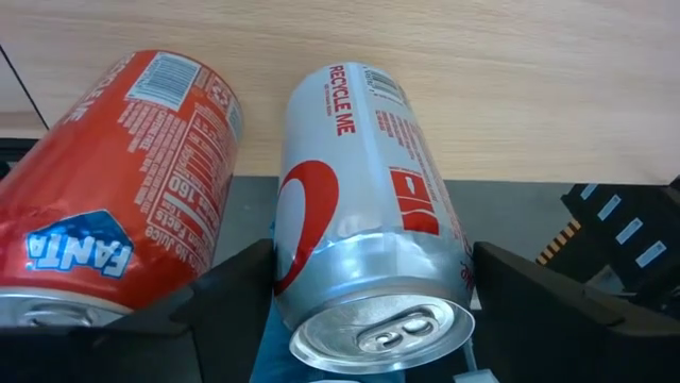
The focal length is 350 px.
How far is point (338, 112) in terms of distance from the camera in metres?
0.129

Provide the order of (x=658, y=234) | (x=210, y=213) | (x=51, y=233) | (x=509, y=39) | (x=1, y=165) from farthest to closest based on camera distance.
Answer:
(x=658, y=234)
(x=1, y=165)
(x=509, y=39)
(x=210, y=213)
(x=51, y=233)

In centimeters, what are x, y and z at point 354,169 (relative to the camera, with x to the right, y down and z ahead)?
(0.3, -0.8, 10.7)

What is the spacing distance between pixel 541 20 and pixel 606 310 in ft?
0.492

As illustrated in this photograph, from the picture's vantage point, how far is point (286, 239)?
104mm

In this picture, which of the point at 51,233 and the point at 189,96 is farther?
the point at 189,96

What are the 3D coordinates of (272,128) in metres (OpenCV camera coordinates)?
(-0.039, -0.037, 0.191)

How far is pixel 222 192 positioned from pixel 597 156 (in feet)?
0.776

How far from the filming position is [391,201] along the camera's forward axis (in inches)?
3.85

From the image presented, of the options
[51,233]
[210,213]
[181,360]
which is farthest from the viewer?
[210,213]

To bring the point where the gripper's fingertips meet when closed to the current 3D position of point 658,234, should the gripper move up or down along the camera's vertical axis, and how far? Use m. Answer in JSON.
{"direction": "down", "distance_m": 0.032}

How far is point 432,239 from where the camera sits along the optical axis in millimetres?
93

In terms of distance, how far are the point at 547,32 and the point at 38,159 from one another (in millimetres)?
211

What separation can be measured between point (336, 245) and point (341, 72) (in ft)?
0.287

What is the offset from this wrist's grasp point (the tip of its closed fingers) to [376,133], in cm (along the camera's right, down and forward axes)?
(0.1, -4.0, 0.9)

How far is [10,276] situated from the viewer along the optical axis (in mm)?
75

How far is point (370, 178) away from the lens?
103mm

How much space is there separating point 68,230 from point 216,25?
11.0 cm

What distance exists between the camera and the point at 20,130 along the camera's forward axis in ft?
0.754

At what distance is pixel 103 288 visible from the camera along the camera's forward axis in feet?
0.264

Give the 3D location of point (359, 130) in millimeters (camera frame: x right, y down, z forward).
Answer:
(6, -22, 119)

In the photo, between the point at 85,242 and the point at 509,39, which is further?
the point at 509,39

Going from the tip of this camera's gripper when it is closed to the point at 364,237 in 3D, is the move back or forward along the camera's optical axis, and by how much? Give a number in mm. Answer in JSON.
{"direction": "back", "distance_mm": 19}

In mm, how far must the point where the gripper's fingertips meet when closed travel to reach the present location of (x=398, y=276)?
23

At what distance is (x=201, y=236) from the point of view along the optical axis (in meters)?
0.109

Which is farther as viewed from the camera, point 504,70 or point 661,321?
point 504,70

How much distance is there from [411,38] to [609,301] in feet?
0.449
